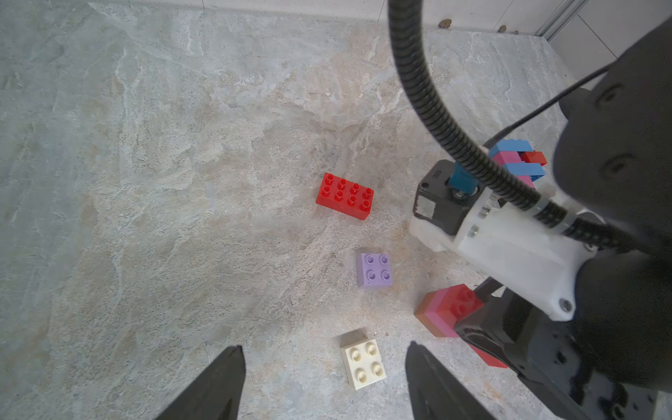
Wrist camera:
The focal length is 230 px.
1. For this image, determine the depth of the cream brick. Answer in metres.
0.207 m
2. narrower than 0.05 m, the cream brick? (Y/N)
Y
